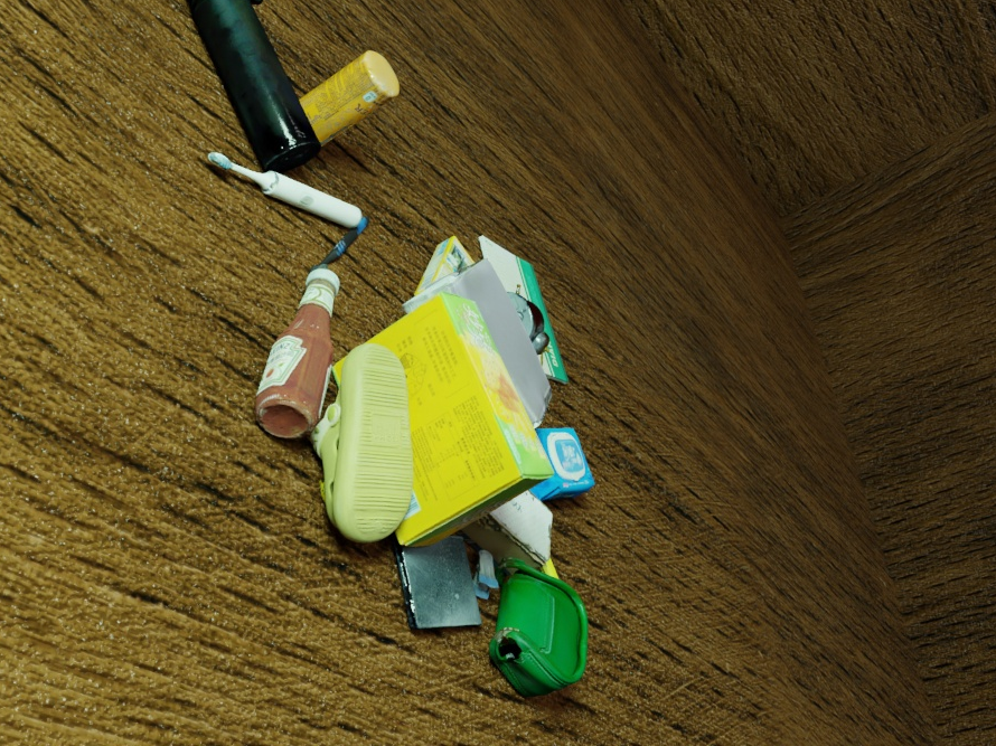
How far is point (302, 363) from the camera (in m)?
0.97
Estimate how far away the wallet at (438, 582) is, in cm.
105.3
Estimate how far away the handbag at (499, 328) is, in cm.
122.6
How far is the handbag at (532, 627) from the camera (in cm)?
112.1
